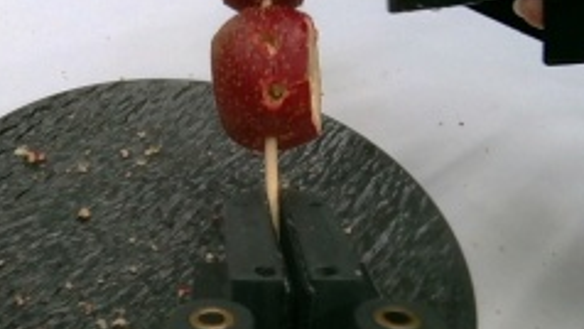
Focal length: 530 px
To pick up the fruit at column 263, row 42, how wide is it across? About 2.0 centimetres
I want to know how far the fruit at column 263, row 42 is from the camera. About 9.8 centimetres
